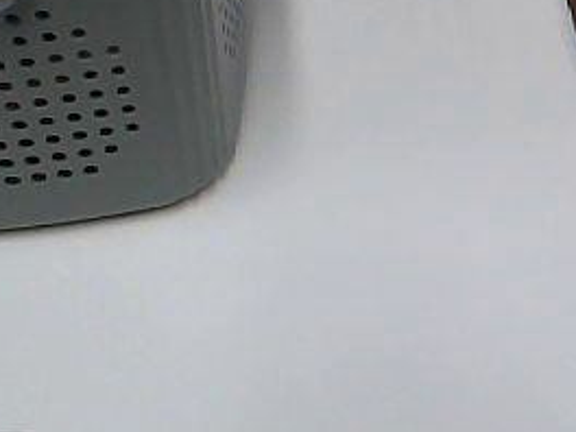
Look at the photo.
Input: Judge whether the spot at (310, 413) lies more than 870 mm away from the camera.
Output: No.
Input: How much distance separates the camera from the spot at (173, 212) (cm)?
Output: Looks like 48.7 cm.
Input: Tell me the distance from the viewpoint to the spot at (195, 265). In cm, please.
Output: Depth: 46.7 cm.
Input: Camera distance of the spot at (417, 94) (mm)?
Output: It's about 529 mm away.
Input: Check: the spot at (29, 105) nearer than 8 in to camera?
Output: No.
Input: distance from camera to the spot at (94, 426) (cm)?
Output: 41.7 cm, roughly.
